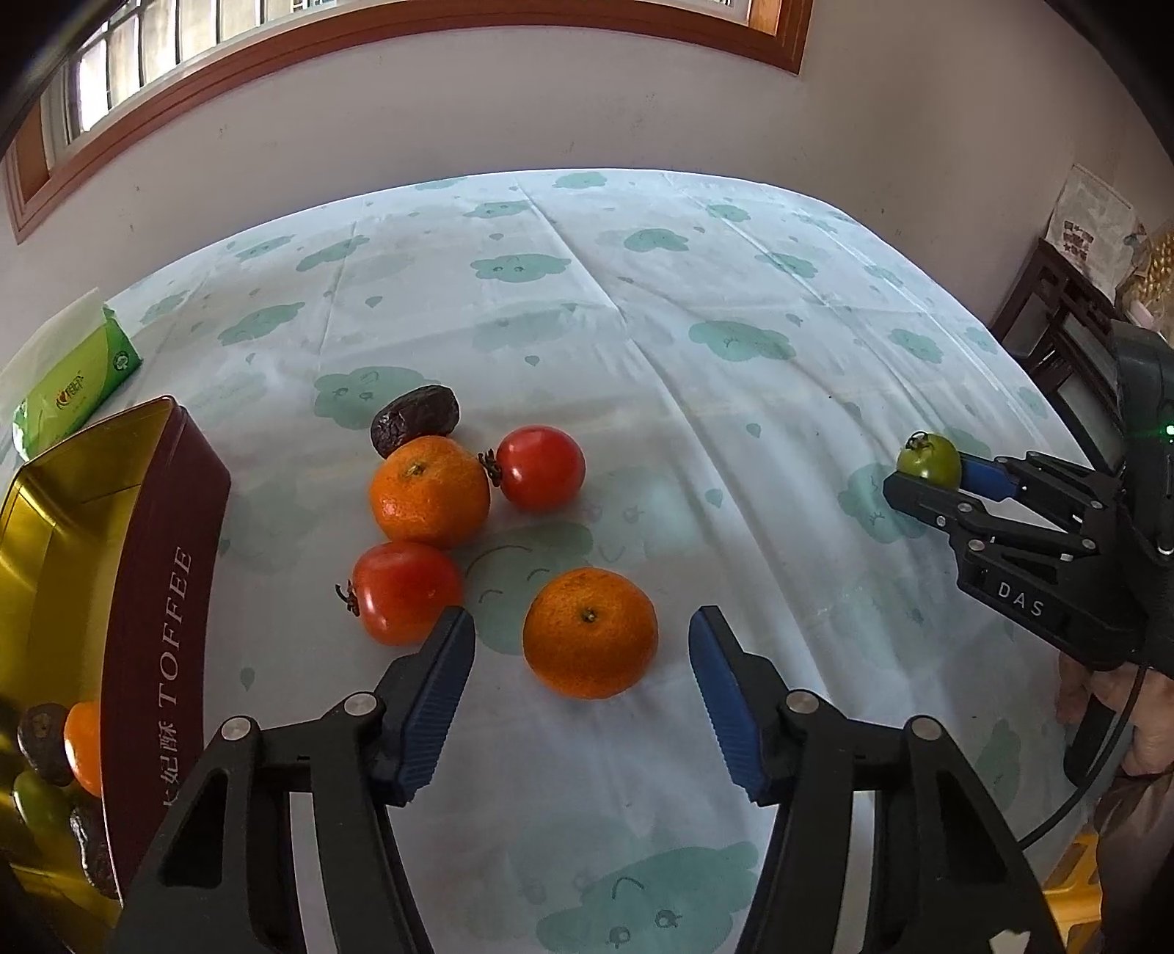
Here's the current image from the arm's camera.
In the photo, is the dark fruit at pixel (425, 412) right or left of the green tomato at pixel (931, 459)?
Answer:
Left
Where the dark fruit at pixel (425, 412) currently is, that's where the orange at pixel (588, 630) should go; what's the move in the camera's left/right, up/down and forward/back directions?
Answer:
Left: 2.3 inches / up: 2.6 inches / forward: 1.7 inches
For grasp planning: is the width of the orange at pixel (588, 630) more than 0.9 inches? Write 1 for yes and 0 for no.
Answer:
1
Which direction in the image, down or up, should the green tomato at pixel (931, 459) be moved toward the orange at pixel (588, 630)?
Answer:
Down
